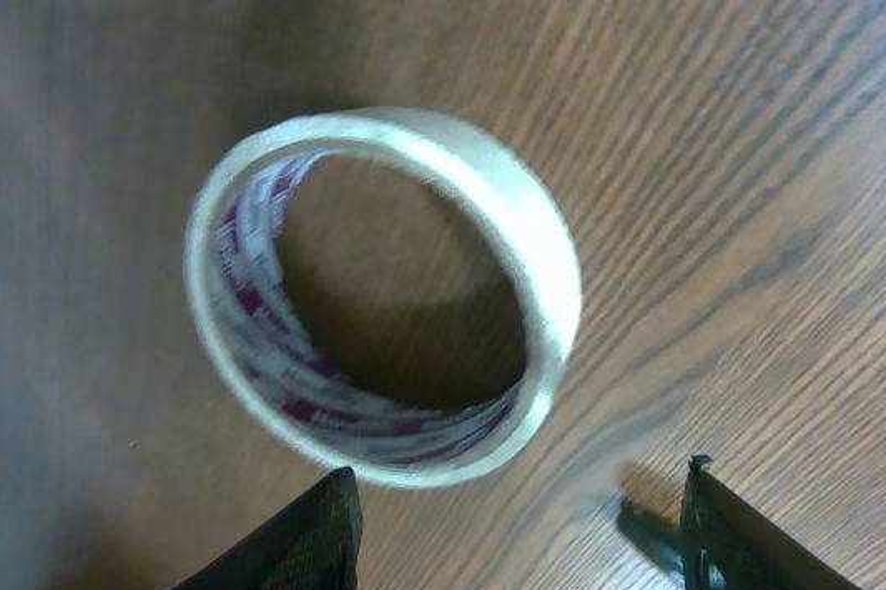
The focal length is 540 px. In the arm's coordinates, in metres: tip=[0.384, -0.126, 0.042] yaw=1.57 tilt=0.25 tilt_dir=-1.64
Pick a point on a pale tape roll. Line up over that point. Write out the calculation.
Pale tape roll: pixel (411, 447)
Where the gripper would land: (550, 413)
Gap right in the picture ≈ -0.038 m
Gap up in the picture ≈ -0.022 m
Picture right, in the arm's axes = (cos(yaw), sin(yaw)) = (cos(1.57), sin(1.57)) = (0.001, 1.000)
Picture up, in the arm's axes = (-sin(yaw), cos(yaw)) = (-1.000, 0.001)
Move = gap right × picture right + gap up × picture up = -0.038 × (0.001, 1.000) + (-0.022) × (-1.000, 0.001) = (0.022, -0.038) m
New position = tip + move = (0.384, -0.126) + (0.022, -0.038) = (0.406, -0.164) m
Length of the move = √(0.022² + (-0.038)²) = 0.044 m
Already lined up (within 0.02 m)? 0.044 ≥ 0.02, so no
